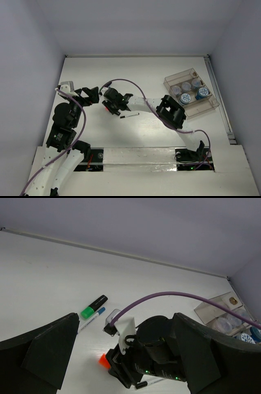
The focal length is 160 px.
tool tip to the thin blue-capped pen seen at (90, 318) along axis = 16.3 centimeters
required lateral move for the thin blue-capped pen seen at (90, 318) = Left
fingertips to the green-capped marker seen at (93, 306) = 35.1 centimeters
